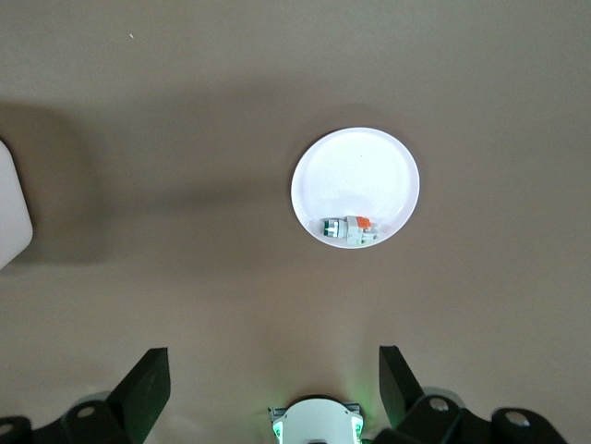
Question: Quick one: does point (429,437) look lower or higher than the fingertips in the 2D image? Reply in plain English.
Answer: In the 2D image, point (429,437) appears lower than the fingertips.

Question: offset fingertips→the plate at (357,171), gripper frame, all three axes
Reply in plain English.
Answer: Relative to the gripper's fingertips, the plate at (357,171) is positioned 10.2 cm right, 9.3 cm up and 37.0 cm forward.

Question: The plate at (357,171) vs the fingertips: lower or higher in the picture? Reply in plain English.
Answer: In the picture, the plate at (357,171) appears higher than the fingertips.

